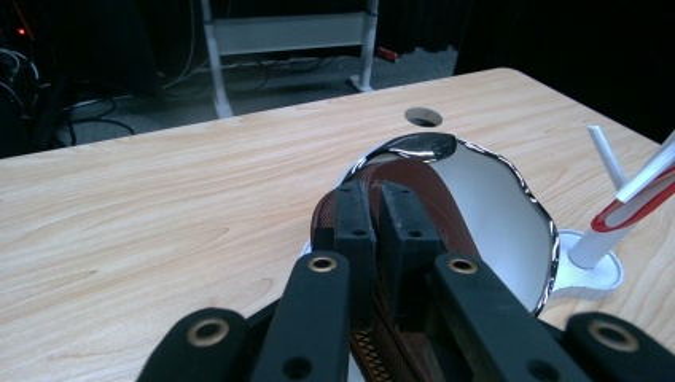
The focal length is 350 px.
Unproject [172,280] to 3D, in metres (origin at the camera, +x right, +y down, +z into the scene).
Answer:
(-0.122, 0.066, 0.253)

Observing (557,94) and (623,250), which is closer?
(623,250)

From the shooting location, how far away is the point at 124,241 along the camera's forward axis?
0.907ft

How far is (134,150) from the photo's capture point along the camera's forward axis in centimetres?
36.3

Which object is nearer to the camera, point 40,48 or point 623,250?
point 623,250

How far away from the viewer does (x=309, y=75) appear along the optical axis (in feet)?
6.65

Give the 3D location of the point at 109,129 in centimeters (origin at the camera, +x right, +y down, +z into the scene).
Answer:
(-101.1, -27.3, 151.6)

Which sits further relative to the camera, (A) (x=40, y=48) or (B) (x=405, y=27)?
(B) (x=405, y=27)

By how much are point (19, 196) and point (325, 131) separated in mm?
298

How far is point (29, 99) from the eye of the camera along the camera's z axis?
1.33m

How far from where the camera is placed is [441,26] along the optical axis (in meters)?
2.32

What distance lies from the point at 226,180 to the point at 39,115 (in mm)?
1495

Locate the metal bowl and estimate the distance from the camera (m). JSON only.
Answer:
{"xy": [499, 210], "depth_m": 0.224}

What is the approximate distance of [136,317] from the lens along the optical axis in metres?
0.23

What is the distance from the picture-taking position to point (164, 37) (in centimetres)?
160.2

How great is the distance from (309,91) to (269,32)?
0.40m

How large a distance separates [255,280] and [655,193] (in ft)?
0.84

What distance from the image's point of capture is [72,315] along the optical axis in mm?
230
